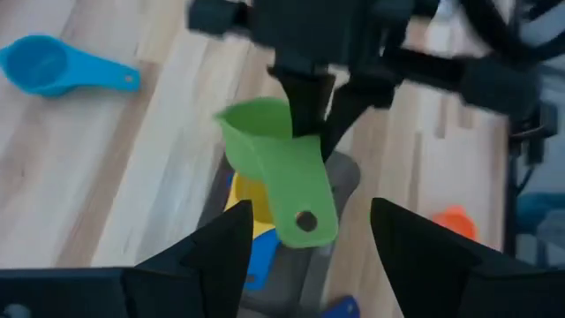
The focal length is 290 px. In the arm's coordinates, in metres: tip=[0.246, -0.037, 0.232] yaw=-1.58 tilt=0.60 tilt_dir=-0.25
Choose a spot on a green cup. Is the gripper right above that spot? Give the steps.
Green cup: pixel (275, 180)
Spot straight below the gripper: (299, 215)
Offset right in the picture: about -0.010 m
Offset up in the picture: about 0.017 m
Picture right, in the arm's axes = (cos(yaw), sin(yaw)) = (cos(-1.58), sin(-1.58)) = (-0.009, -1.000)
Picture up, in the arm's axes = (-sin(yaw), cos(yaw)) = (1.000, -0.009)
Move = offset right * picture right + offset up * picture up = -0.010 * (-0.009, -1.000) + 0.017 * (1.000, -0.009) = (0.017, 0.010) m
Target = tip + move = (0.246, -0.037) + (0.017, 0.010) = (0.263, -0.027) m
Distance to move = sqrt(0.017^2 + 0.010^2) = 0.01972 m
Lined up (within 0.02 m)? 0.01972 < 0.02, so yes
